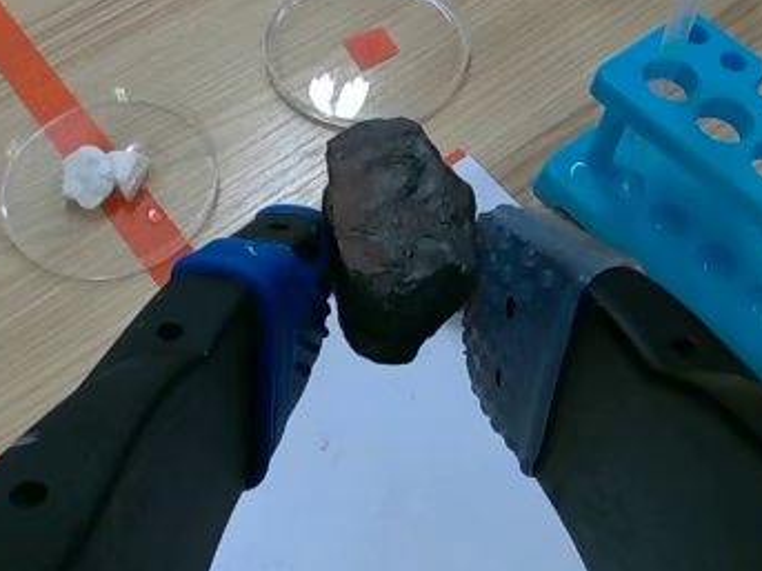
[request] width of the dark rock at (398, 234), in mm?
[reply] 24 millimeters
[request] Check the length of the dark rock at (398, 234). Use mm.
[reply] 40 millimeters
